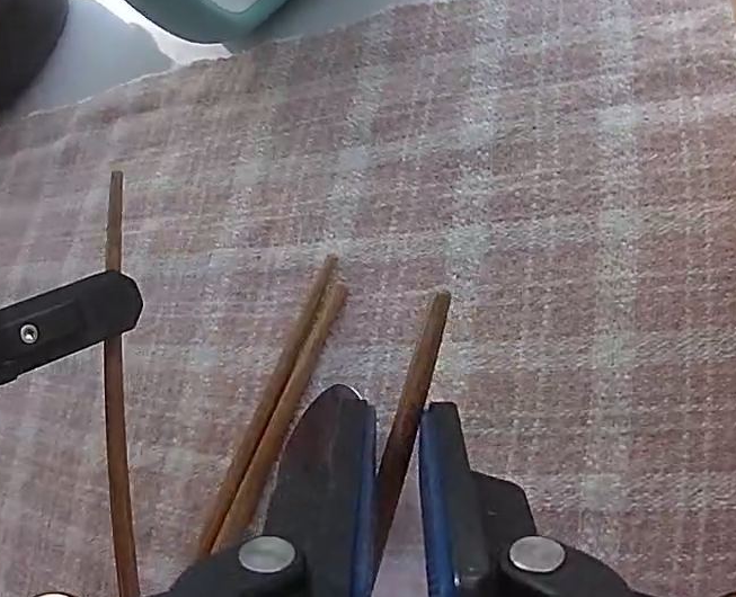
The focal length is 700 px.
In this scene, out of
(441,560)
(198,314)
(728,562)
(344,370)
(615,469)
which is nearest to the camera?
(441,560)

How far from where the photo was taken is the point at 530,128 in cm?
22.0

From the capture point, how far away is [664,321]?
7.01 inches

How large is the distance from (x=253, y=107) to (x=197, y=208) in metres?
0.05

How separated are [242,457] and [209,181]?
12.3 cm

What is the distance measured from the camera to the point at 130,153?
1.059 ft

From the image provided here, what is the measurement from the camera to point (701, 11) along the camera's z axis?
0.673 feet

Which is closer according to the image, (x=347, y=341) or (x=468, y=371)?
(x=468, y=371)

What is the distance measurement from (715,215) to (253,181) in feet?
0.57

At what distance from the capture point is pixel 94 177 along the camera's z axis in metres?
0.33

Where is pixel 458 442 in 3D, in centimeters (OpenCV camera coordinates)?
(1.5, 2.4, 11.1)

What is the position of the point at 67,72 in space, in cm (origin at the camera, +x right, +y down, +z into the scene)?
(-19.6, -14.2, 40.1)

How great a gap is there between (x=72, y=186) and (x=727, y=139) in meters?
0.30

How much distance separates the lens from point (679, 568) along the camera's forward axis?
15.3cm

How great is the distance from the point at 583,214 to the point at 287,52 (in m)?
0.16

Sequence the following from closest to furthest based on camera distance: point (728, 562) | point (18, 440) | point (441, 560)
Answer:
point (441, 560), point (728, 562), point (18, 440)

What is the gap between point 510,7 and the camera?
245mm

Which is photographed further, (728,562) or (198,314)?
(198,314)

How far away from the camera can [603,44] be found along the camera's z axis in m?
0.22

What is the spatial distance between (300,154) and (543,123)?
0.317 feet

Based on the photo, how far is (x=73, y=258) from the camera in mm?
311

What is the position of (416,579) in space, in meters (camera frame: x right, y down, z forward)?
(0.013, 0.079, 0.184)

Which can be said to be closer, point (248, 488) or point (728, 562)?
point (728, 562)
